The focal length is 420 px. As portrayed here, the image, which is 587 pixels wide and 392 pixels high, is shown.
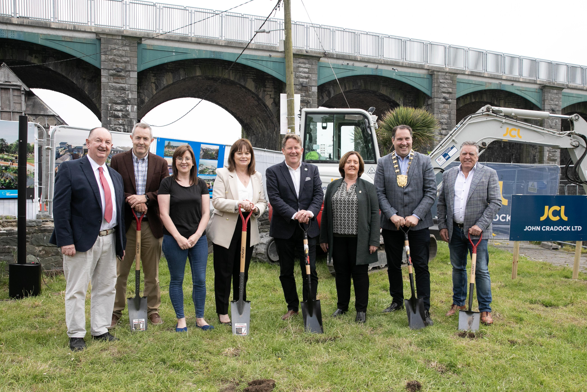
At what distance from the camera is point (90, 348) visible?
3589 mm

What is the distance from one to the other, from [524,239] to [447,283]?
62.6 inches

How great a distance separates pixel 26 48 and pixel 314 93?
953 cm

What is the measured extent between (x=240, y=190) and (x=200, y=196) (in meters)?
0.38

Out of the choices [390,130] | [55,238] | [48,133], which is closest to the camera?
[55,238]

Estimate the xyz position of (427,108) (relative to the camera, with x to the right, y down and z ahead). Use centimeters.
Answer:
(581, -378, 1821)

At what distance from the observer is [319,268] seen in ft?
23.1

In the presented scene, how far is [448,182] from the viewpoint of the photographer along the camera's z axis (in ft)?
14.9

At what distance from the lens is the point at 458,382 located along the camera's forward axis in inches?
118

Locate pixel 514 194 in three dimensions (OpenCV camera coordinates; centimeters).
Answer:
(419, -3, 790)

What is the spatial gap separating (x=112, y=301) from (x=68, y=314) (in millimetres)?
357

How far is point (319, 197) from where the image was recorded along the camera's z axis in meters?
4.47

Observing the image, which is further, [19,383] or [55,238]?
[55,238]

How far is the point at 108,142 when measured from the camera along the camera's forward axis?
12.4ft

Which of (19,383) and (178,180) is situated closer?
(19,383)

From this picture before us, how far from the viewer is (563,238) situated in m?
6.62

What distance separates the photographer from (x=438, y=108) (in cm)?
1788

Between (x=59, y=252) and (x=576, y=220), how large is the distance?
319 inches

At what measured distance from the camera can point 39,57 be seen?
14117 mm

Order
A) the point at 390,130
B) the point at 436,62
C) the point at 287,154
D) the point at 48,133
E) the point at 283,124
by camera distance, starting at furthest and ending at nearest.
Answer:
the point at 436,62 > the point at 390,130 > the point at 283,124 > the point at 48,133 > the point at 287,154

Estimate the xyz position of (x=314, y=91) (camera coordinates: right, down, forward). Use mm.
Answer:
(808, -3915, 15869)

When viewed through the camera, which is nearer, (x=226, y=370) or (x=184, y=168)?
(x=226, y=370)

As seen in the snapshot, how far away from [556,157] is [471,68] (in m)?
6.01
